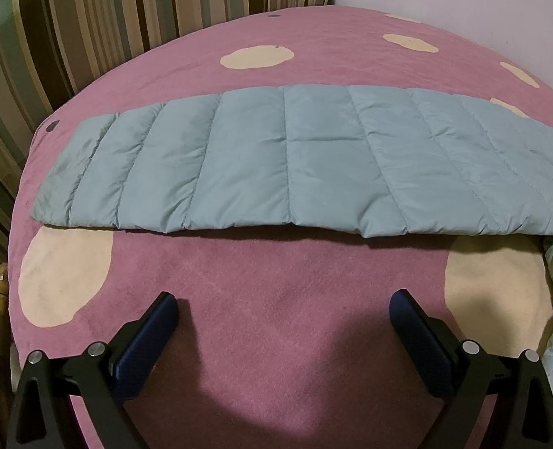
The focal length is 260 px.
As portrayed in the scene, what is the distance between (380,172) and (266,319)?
94 mm

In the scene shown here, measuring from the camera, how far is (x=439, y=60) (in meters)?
0.292

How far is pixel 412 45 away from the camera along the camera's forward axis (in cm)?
33.2

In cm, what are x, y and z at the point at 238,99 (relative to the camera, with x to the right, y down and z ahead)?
(-3.1, -9.8, 18.3)

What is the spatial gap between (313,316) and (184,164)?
112mm

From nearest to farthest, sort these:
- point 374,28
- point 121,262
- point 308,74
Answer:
point 121,262, point 308,74, point 374,28

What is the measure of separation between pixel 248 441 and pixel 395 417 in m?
0.058

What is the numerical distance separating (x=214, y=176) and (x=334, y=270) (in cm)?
8.0

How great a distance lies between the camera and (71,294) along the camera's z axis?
0.109 meters

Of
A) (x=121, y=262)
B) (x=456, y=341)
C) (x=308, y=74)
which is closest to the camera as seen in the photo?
(x=456, y=341)

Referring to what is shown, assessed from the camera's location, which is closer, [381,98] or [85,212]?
[85,212]

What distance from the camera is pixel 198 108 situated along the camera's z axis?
0.590ft

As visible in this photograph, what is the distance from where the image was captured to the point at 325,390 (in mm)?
83

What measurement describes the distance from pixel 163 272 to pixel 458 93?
0.350 meters

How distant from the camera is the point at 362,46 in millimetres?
307

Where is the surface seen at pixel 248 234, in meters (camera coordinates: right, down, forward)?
(-0.013, 0.005, 0.125)

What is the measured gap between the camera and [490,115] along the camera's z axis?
149mm

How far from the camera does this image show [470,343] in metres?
0.060

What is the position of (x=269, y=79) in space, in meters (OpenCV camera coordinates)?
(-0.008, -0.153, 0.241)

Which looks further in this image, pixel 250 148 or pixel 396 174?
pixel 250 148

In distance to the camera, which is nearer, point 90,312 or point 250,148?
point 90,312

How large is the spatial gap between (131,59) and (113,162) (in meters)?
0.502

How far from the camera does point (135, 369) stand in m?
0.068
